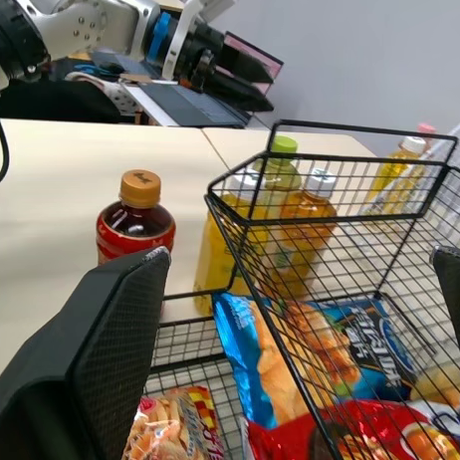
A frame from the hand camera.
viewer distance to the yellow bottle at (215, 265) = 366 millimeters
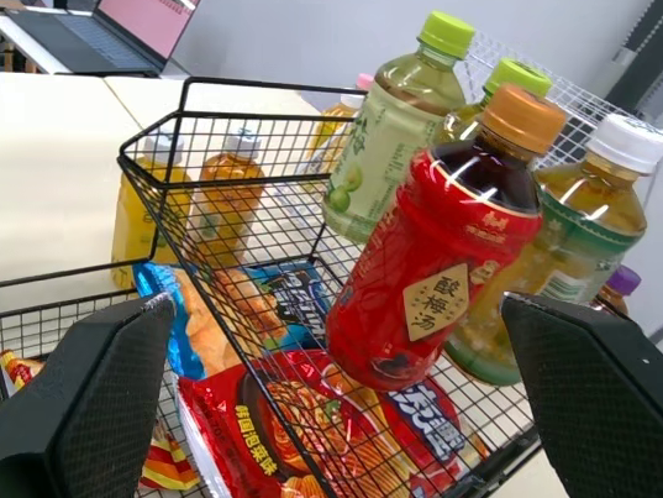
viewer distance to the gold cap at (516, 115) = 186 millimeters
